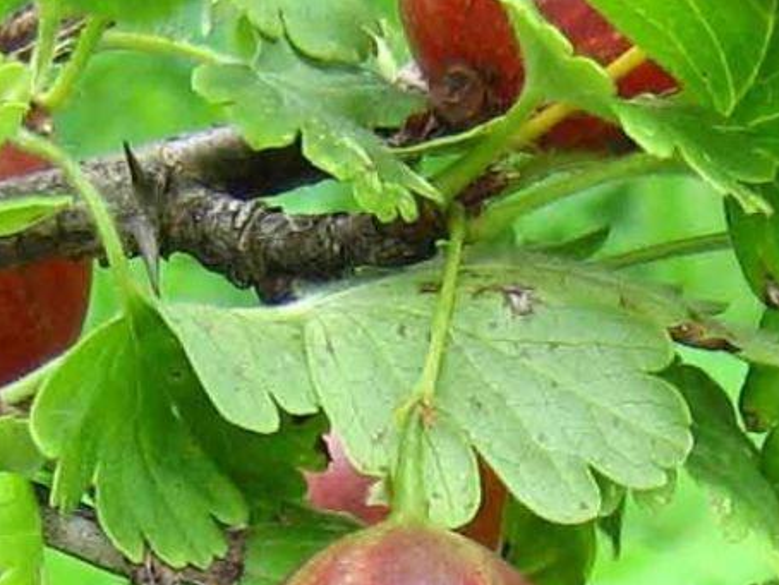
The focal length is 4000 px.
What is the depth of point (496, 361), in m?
0.218
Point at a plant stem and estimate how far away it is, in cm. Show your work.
Position in the image: (428, 383)
Edges: (404, 520), (462, 208)
Span in pixels = sqrt((462 - 404)^2 + (520 - 208)^2) = 317 px
Physical span: about 1.7 cm
Distance from the camera = focal length * physical span / span in pixels = 4000 * 1.7 / 317 = 21.5 cm
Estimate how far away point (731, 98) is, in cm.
20.9
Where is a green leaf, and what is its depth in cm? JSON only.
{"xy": [491, 386], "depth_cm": 21.8}
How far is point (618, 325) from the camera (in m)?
0.220
